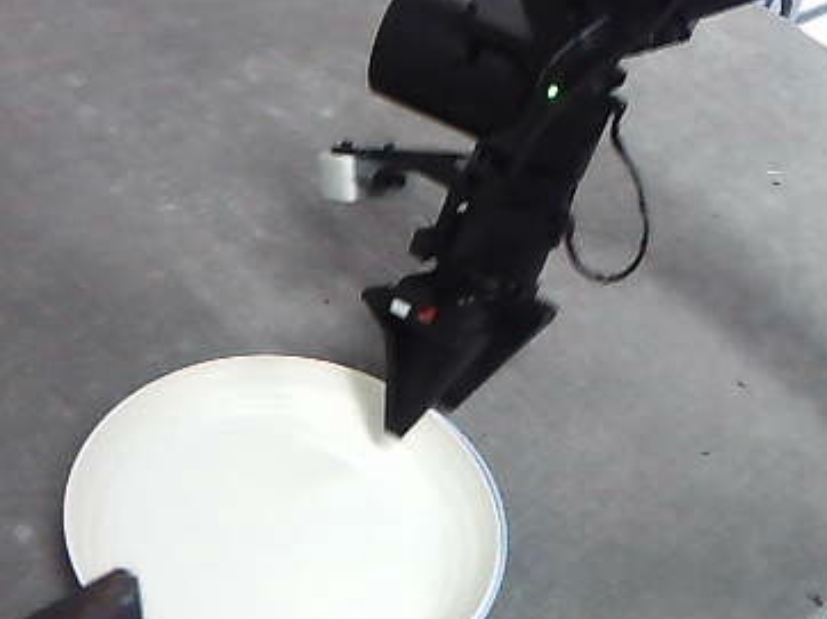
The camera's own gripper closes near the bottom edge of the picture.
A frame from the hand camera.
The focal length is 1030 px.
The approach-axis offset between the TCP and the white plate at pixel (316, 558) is 13.4 in.
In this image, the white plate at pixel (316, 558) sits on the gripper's left.
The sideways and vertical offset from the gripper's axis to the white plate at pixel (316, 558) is 4.2 in to the left and 8.2 in down.
